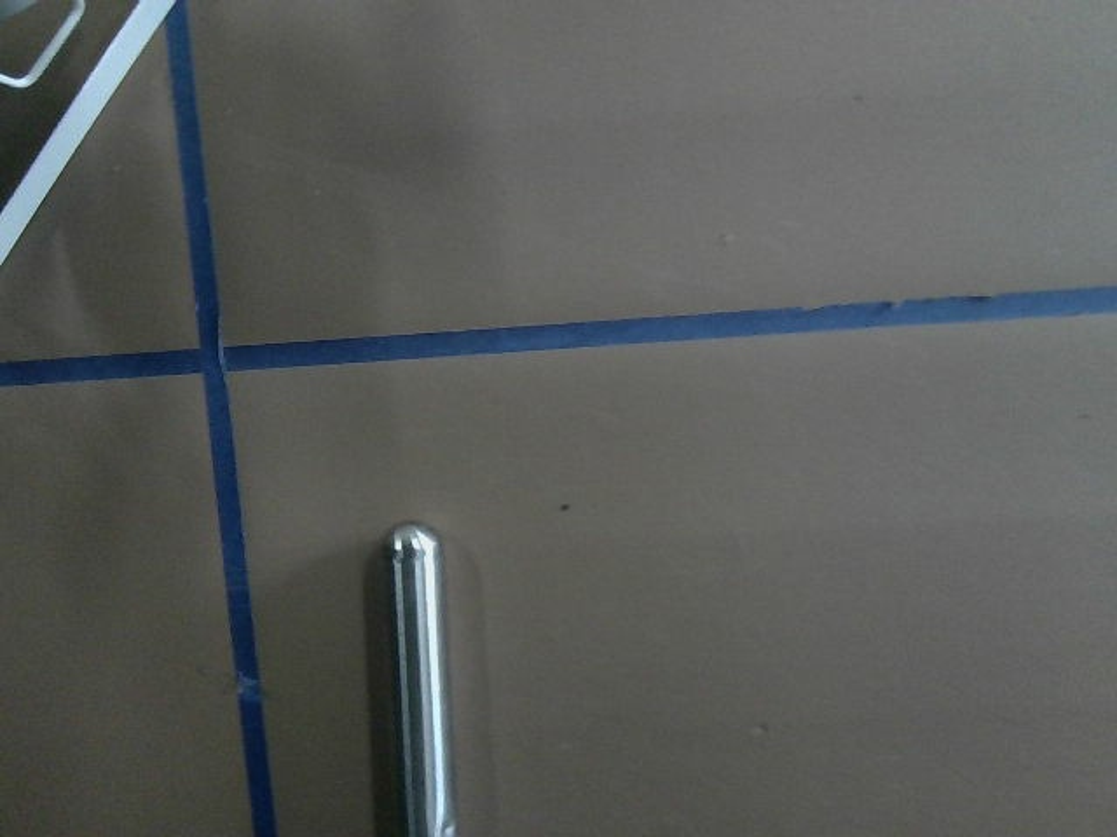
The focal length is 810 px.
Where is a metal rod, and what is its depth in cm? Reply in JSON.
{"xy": [416, 550], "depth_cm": 30.7}
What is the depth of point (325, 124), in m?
0.317
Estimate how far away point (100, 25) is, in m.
0.318
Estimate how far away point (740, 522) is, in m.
0.317
